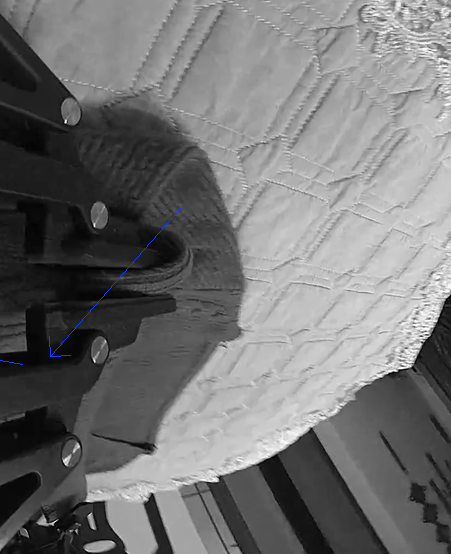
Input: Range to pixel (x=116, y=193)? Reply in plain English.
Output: Pixel (x=116, y=193) is at a depth of 4.3 inches.
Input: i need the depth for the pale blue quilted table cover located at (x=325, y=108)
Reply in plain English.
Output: The camera sees the pale blue quilted table cover located at (x=325, y=108) at a depth of 5.4 inches.
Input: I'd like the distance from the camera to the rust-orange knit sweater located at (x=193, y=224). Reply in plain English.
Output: The rust-orange knit sweater located at (x=193, y=224) lies at roughly 5.6 inches from the camera.
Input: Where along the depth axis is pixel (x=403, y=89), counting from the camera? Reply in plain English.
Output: The depth of pixel (x=403, y=89) is 5.5 inches.
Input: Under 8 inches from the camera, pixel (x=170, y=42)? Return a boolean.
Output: true
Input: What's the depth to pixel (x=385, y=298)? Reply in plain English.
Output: In camera coordinates, pixel (x=385, y=298) has a depth of 11.6 inches.
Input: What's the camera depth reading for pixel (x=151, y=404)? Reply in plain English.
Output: The picture puts pixel (x=151, y=404) at a depth of 9.9 inches.
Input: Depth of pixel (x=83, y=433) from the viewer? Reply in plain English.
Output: The camera depth at pixel (x=83, y=433) is 9.5 inches.
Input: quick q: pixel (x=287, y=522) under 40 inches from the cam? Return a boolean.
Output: false
